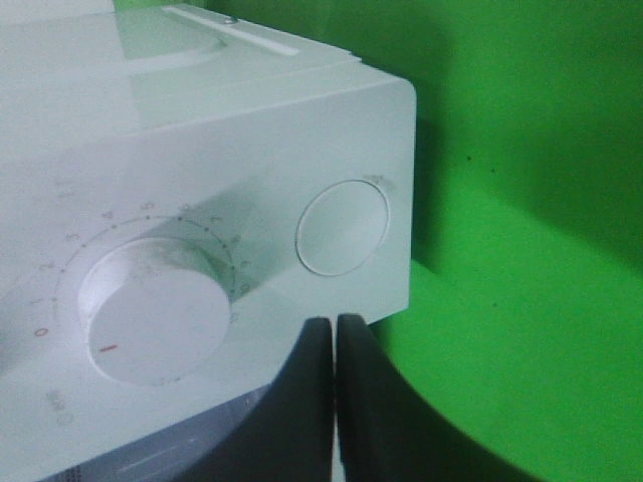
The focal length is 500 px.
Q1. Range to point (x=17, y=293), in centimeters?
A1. Maybe 12.6cm.

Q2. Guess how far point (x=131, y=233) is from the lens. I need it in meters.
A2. 0.131m, roughly.

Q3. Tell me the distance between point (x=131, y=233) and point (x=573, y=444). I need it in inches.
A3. I'd say 5.7in.

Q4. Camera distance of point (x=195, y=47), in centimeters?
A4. I'd estimate 20.6cm.

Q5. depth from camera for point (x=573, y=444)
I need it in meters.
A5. Roughly 0.155m.

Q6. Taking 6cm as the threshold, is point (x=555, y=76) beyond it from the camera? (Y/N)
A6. Y

